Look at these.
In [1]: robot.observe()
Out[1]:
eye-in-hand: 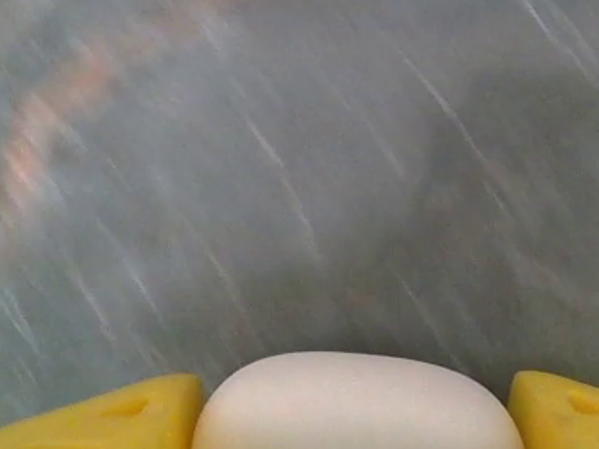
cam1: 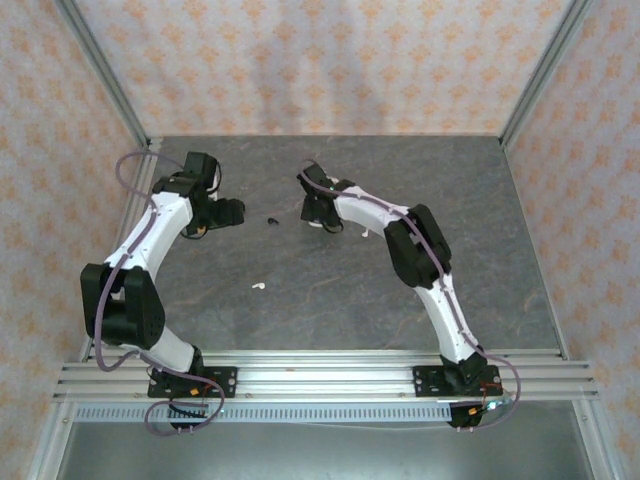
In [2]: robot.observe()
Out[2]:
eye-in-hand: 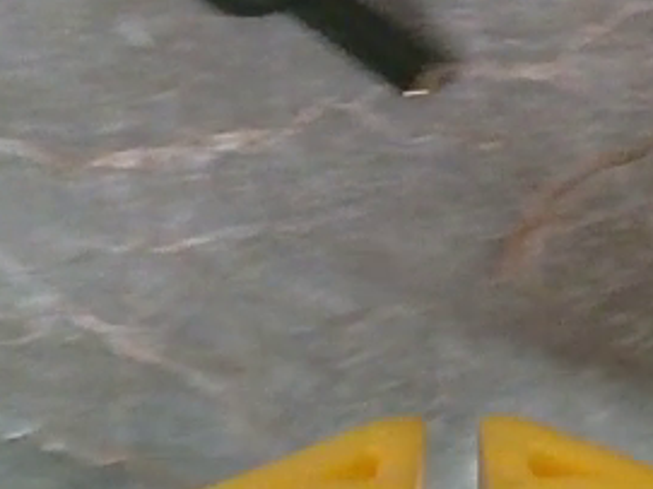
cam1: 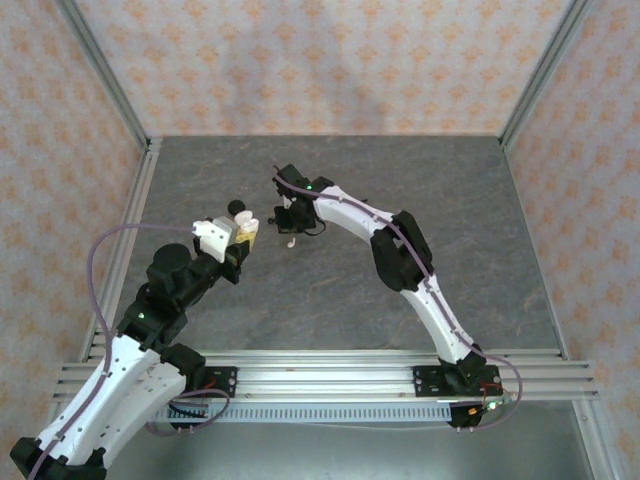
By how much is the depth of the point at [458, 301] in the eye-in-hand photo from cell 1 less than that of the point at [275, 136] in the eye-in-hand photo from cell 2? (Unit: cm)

2.1 cm

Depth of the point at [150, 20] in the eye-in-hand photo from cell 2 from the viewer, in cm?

~12.0 cm

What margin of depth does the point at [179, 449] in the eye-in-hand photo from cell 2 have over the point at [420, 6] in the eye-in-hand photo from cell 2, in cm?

~3.5 cm

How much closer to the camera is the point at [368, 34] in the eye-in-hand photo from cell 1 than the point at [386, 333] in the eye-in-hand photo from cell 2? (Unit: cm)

2.2 cm

